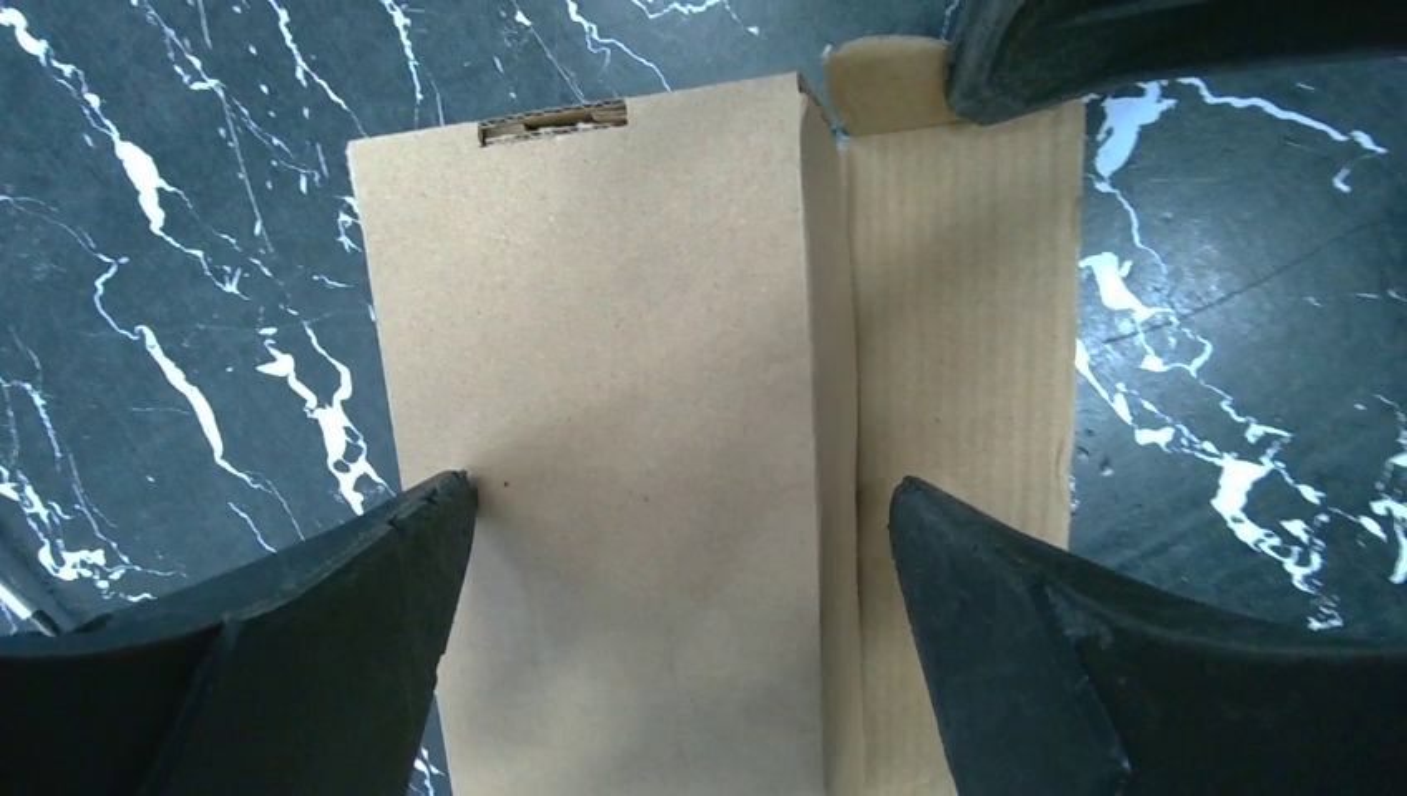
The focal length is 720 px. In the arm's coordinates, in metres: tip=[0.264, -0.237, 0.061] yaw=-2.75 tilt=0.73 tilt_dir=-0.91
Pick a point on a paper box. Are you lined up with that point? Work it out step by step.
Paper box: at (725, 314)
Spot straight below the gripper: (679, 489)
Gap right in the picture ≈ 0.011 m
Gap up in the picture ≈ 0.038 m
Picture right, in the arm's axes = (cos(yaw), sin(yaw)) = (cos(-2.75), sin(-2.75)) = (-0.924, -0.382)
Picture up, in the arm's axes = (-sin(yaw), cos(yaw)) = (0.382, -0.924)
Move = gap right · picture right + gap up · picture up = 0.011 · (-0.924, -0.382) + 0.038 · (0.382, -0.924) = (0.004, -0.039) m
Target = tip + move = (0.264, -0.237) + (0.004, -0.039) = (0.268, -0.276) m
Distance to move = √(0.004² + (-0.039)²) = 0.039 m
Lined up (within 0.02 m)? 0.039 ≥ 0.02, so no
